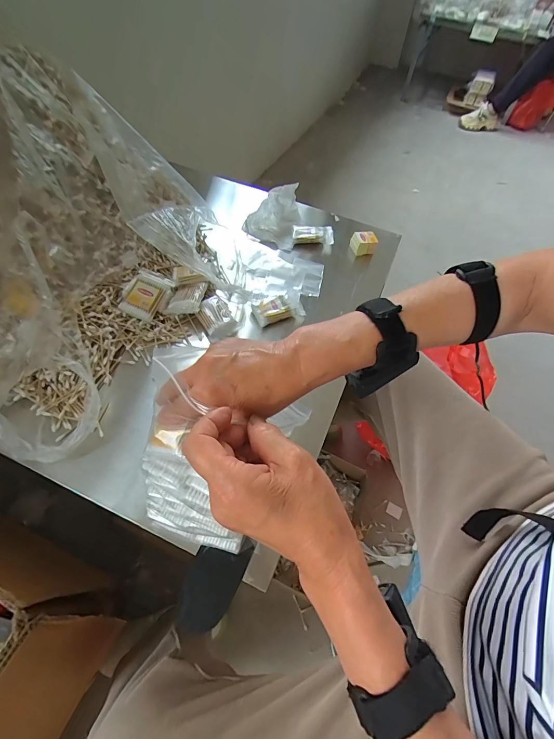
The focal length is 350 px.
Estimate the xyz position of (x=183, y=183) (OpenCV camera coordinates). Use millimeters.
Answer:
(-190, -376, 705)

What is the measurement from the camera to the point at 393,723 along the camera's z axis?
193mm

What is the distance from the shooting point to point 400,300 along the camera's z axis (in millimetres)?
293

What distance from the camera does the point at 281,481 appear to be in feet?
0.75

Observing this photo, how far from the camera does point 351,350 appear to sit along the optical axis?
0.28 m

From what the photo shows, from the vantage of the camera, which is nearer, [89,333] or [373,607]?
[373,607]

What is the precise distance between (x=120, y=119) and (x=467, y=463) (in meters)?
0.79

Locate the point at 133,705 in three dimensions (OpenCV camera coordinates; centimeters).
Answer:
(-14.1, 32.9, 34.1)

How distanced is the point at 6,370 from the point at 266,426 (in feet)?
1.46

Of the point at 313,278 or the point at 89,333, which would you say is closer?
the point at 89,333

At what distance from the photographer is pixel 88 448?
480 millimetres

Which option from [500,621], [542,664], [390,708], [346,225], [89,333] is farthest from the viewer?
[346,225]

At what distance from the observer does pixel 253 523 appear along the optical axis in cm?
22.4

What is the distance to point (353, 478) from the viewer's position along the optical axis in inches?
37.44

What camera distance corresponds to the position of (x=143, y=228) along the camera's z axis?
601 mm

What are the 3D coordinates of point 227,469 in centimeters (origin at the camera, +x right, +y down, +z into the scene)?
(-3.2, 6.4, 22.4)

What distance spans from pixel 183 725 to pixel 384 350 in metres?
0.38

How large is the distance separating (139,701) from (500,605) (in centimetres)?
35.4

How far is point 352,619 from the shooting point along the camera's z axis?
0.692 feet

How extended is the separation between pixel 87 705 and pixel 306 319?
908 millimetres

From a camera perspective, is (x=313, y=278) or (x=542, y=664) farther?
(x=313, y=278)

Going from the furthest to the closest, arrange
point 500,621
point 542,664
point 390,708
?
point 500,621 > point 542,664 > point 390,708

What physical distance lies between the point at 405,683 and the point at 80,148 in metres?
0.80
